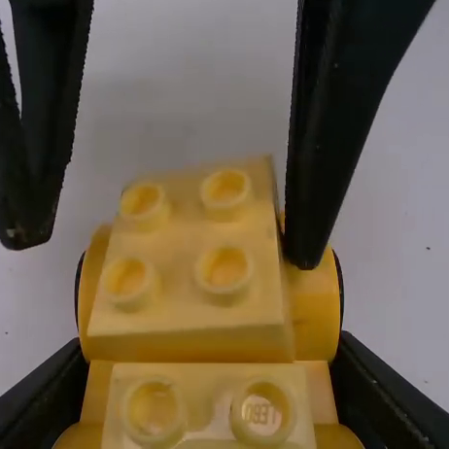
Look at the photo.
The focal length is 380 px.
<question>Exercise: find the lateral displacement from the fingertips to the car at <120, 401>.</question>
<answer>Left: 15 mm</answer>
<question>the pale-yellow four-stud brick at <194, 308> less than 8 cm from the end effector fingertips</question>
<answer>Yes</answer>
